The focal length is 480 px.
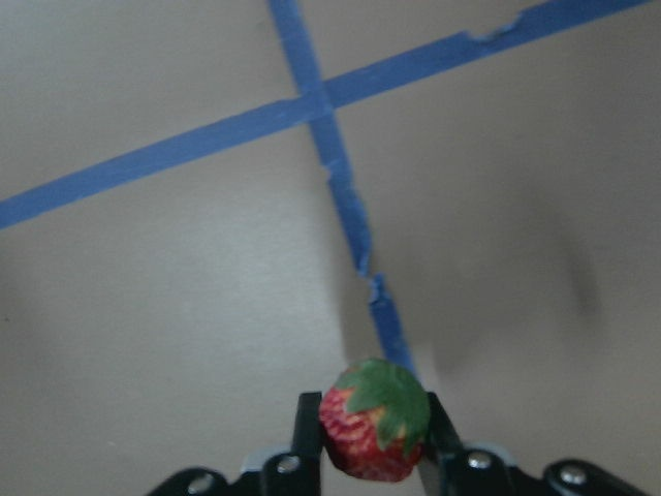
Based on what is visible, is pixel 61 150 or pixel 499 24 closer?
pixel 499 24

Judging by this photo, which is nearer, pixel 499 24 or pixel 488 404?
pixel 499 24

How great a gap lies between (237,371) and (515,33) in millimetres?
154

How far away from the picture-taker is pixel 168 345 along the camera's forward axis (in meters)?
0.189

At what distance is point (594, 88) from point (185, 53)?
0.136 metres

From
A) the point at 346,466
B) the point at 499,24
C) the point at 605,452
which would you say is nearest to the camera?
the point at 346,466

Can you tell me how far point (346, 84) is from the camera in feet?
0.528

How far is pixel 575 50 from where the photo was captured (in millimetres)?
150

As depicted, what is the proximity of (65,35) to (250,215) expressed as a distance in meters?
0.092

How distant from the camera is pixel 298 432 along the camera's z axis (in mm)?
131

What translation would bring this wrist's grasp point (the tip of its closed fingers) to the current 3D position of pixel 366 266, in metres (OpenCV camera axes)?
(0.000, -0.052, 0.011)

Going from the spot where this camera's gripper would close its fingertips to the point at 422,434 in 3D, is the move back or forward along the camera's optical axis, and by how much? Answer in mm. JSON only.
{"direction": "back", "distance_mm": 27}

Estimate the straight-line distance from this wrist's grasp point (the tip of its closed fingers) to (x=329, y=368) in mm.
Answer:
28

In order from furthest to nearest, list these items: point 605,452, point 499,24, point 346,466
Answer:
point 605,452 > point 499,24 > point 346,466

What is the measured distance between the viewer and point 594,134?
154 mm

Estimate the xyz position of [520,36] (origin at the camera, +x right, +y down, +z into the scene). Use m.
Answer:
(0.060, -0.067, 0.151)

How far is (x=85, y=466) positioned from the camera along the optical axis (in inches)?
8.15

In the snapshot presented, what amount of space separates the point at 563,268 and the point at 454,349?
0.047 meters

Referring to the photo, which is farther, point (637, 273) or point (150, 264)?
point (150, 264)

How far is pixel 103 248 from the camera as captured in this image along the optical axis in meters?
0.185

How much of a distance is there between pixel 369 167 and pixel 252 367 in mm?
88

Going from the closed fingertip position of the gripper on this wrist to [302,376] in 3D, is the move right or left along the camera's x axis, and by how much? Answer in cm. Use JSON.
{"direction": "left", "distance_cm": 2.4}

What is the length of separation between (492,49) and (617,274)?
0.086 meters

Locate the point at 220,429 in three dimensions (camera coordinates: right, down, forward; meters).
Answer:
(-0.045, 0.073, 0.194)

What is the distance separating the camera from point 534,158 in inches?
6.22

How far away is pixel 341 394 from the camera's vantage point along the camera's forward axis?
0.451 ft

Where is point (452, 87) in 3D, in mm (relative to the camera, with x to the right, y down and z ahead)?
(40, -53, 157)
